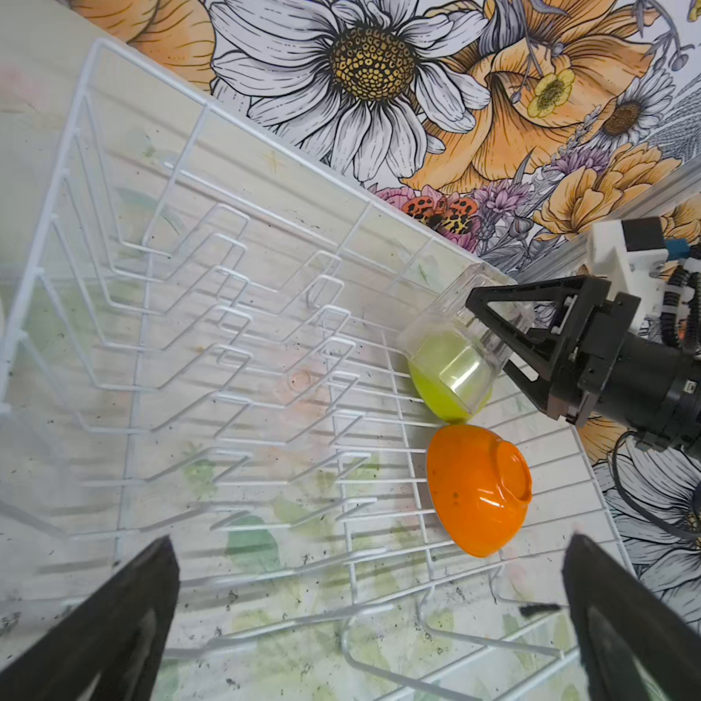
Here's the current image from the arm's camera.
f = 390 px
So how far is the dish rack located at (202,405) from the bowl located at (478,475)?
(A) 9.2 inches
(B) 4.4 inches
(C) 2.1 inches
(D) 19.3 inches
(A)
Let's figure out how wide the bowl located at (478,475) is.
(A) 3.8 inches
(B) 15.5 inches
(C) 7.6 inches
(A)
